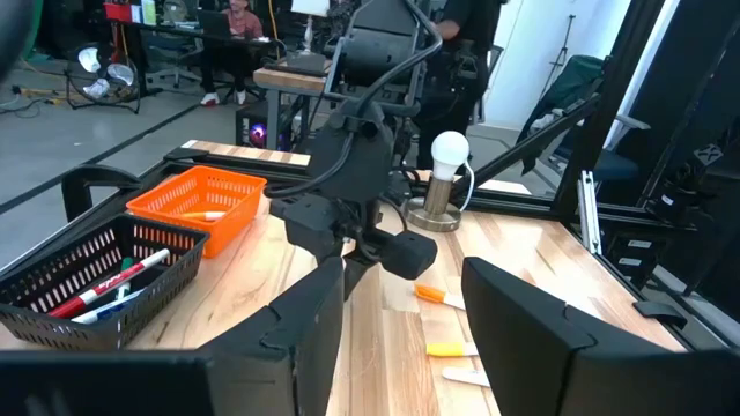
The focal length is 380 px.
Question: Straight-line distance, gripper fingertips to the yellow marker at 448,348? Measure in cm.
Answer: Something like 29.8 cm.

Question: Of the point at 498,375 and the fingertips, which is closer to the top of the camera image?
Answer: The fingertips are closer to the top edge than the point at 498,375.

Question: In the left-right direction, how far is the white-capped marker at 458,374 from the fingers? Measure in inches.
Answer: Something like 2.8 in right.

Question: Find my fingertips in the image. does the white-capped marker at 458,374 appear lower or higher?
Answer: In the image, the white-capped marker at 458,374 appears lower than the fingertips.

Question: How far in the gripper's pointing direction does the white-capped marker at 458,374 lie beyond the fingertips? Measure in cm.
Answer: About 18.1 cm.

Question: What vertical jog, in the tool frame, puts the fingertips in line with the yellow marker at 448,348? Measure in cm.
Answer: Move 20.2 cm down.

